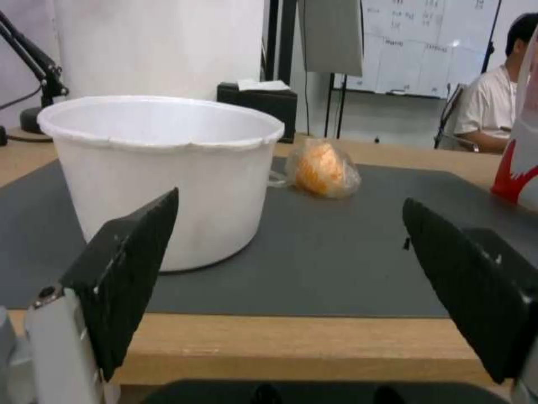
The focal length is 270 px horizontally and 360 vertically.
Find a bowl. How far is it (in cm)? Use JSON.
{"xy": [163, 169], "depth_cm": 19.8}
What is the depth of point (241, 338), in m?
0.203
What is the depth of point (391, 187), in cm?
50.3
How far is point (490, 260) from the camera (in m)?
0.078
